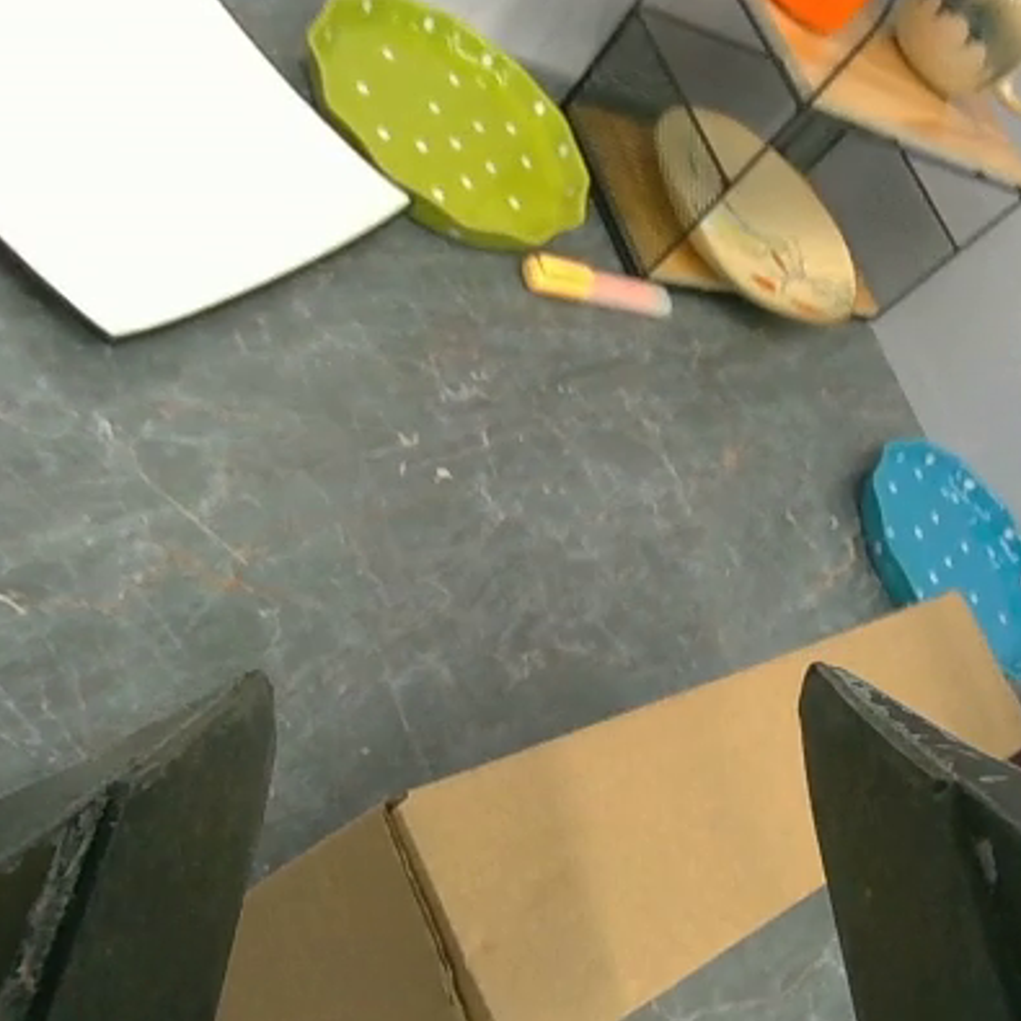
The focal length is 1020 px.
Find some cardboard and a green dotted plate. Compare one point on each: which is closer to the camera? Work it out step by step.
Cardboard: pixel (466, 934), depth ≈ 20.1 cm
Green dotted plate: pixel (443, 112), depth ≈ 63.3 cm
Depths: 20.1 < 63.3
Closer: cardboard
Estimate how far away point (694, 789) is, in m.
0.25
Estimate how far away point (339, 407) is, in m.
0.49
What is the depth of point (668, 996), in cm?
44.5
